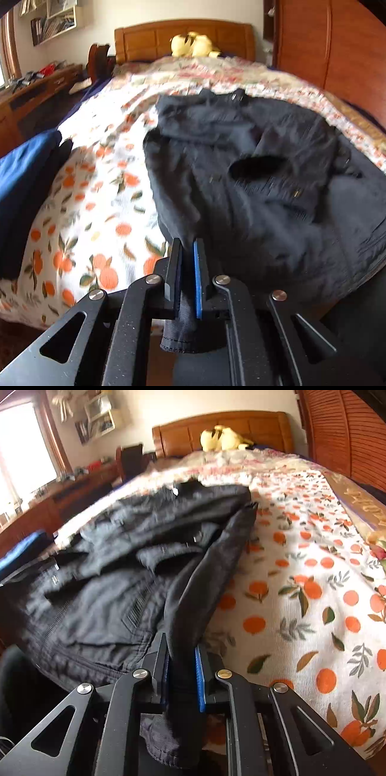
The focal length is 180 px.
**Can you tell me which is farther away, the spot at [178, 665] or the spot at [103, 711]? Reply in plain English.**
For the spot at [178, 665] versus the spot at [103, 711], the deeper object is the spot at [178, 665].

**distance camera the desk at [70, 490]
(in metres) Reply in plain English.**
From the lens, the desk at [70, 490] is about 1.236 m away.

**I'm trying to tell which is farther from the camera, the spot at [143, 489] or the spot at [162, 456]. Reply in plain English.**
Depth comparison of the spot at [143, 489] and the spot at [162, 456]: the farther is the spot at [162, 456].

**How far away from the viewer does the spot at [182, 641] sit, in metres? Reply in plain English.**
The estimated depth of the spot at [182, 641] from the camera is 0.101 m.

**Judging from the image, how far is the desk at [70, 490] from the spot at [178, 665], in metres? Reply in plain English.**
The vector from the desk at [70, 490] to the spot at [178, 665] has a length of 1.826 m.

